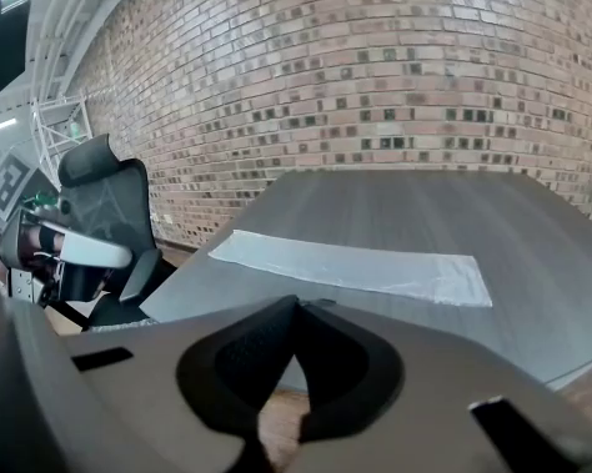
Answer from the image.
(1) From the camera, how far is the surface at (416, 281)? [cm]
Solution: 27.9 centimetres
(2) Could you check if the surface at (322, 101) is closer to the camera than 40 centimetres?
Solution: no
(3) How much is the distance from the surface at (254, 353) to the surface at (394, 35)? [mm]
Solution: 896 millimetres
